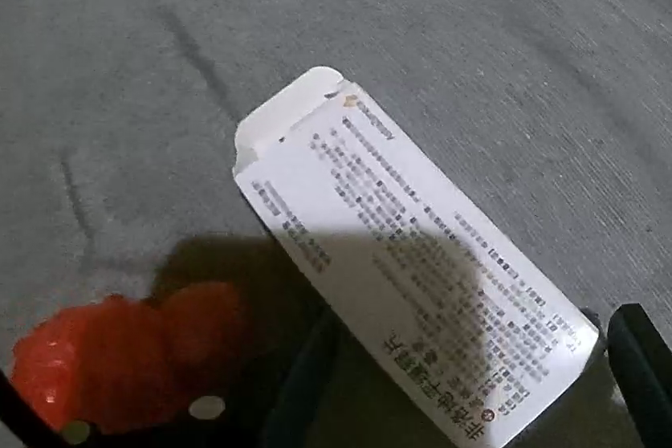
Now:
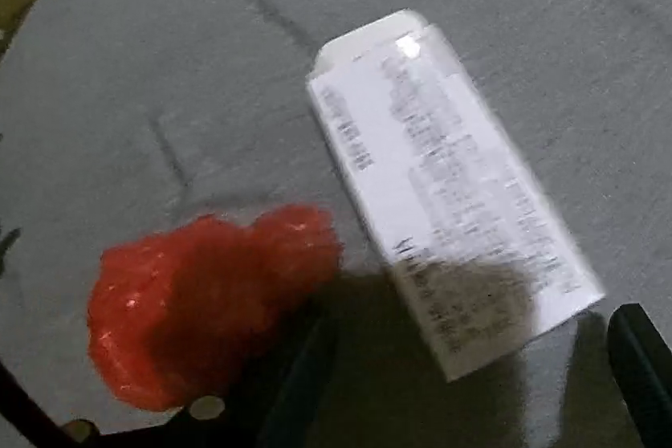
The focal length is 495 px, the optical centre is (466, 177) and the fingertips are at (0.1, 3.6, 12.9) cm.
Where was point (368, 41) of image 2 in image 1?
[285, 98]
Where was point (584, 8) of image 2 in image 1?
[531, 74]
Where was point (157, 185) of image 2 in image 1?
[65, 231]
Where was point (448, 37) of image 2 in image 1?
[372, 96]
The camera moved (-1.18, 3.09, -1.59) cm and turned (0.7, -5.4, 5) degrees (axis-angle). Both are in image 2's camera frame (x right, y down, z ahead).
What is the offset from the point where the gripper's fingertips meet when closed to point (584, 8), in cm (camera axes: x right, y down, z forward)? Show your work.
In image 1: (531, 74)
Lens distortion: too large to triangulate
Estimated depth ≈ 17.8 cm
Right of the camera ≈ 4.5 cm
Down from the camera ≈ -6.5 cm
From the fingertips = (right, down, depth) − fingertips = (4.5, -6.5, 17.8) − (0.1, 3.6, 12.9) = (4.4, -10.1, 4.9) cm
If I closed now, would that point be between the fingertips? no
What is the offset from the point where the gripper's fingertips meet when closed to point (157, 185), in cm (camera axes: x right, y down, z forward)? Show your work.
In image 1: (65, 231)
Lens distortion: too large to triangulate
Estimated depth ≈ 16.2 cm
Right of the camera ≈ -11.8 cm
Down from the camera ≈ 0.3 cm
From the fingertips = (right, down, depth) − fingertips = (-11.8, 0.3, 16.2) − (0.1, 3.6, 12.9) = (-11.9, -3.3, 3.3) cm
If I closed now, would that point be between the fingertips? no
